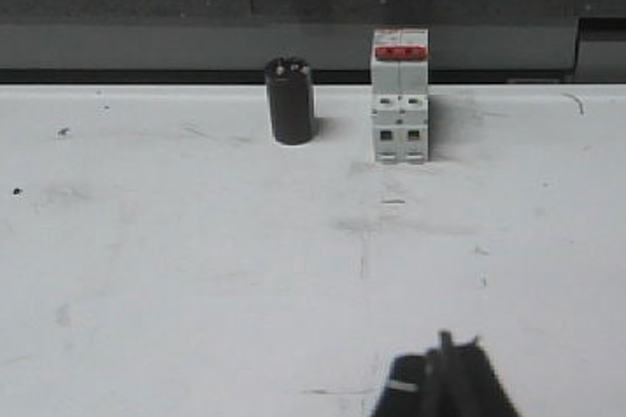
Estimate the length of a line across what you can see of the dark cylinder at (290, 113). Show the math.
Real size ≈ 5.8 cm
Edge pixels: (286, 57), (293, 145)
Size in pixels = √((293 − 286)² + (145 − 57)²) = 88 px
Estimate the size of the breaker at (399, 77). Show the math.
Real size ≈ 8.4 cm
Edge pixels: (399, 28), (399, 162)
Size in pixels = 162 − 28 = 134 px
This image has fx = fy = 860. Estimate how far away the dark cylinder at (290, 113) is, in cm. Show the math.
Distance from the camera = focal length × real size ÷ size in pixels = 860 × 5.8 ÷ 88 = 56.7 cm
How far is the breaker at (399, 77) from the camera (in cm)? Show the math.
Distance from the camera = focal length × real size ÷ size in pixels = 860 × 8.4 ÷ 134 = 53.9 cm
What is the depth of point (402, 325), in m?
0.447
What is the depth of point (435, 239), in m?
0.499
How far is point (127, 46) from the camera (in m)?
0.614
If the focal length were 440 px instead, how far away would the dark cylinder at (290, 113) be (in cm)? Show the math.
Distance from the camera = focal length × real size ÷ size in pixels = 440 × 5.8 ÷ 88 = 29.0 cm
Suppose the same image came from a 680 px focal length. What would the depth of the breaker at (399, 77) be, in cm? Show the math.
Distance from the camera = focal length × real size ÷ size in pixels = 680 × 8.4 ÷ 134 = 42.6 cm
